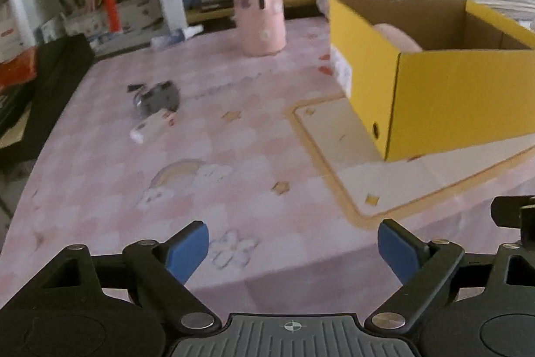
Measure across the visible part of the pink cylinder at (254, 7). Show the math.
Actual span ≈ 8.4 cm
Opposite edges: (234, 10), (284, 5)
Span in the image = √((284 − 234)² + (10 − 5)²) = 50 px
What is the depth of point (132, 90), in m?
0.49
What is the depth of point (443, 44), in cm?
47.1
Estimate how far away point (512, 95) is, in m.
0.29
